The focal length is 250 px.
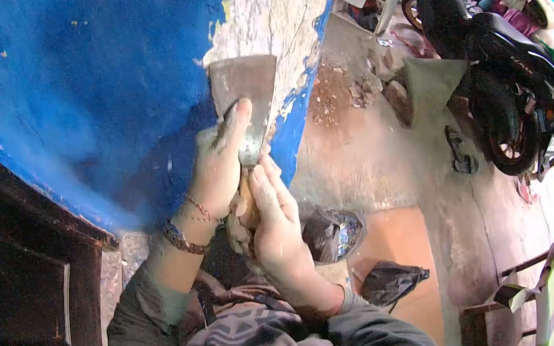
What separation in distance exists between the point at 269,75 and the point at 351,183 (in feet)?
2.47

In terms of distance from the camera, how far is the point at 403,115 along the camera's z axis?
1.10 metres

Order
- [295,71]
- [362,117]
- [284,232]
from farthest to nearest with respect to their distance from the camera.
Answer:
[362,117], [295,71], [284,232]

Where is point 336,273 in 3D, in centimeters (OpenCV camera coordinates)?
(21.0, 34.5, 77.6)

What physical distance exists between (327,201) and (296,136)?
0.54 m

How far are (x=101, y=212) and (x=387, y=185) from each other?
1027 millimetres

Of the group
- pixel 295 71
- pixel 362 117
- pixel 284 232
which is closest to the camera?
pixel 284 232

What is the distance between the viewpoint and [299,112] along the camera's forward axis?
33.4cm

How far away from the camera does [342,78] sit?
4.000 ft

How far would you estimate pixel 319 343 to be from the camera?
0.781 ft

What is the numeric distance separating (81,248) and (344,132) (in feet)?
3.60

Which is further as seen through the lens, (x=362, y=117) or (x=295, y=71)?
(x=362, y=117)

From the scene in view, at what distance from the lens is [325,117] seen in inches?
41.42

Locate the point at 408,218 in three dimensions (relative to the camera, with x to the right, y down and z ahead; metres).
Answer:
(0.545, 0.188, 0.893)

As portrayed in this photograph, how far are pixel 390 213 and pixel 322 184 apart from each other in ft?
1.03

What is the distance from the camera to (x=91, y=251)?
0.61 metres

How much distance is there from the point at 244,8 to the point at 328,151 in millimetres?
825

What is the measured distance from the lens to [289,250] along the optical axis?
23.3 cm

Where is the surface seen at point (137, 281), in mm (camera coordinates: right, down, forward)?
(-158, 128, 229)

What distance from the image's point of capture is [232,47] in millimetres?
222

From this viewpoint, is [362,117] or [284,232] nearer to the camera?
[284,232]

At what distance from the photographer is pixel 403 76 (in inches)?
46.20
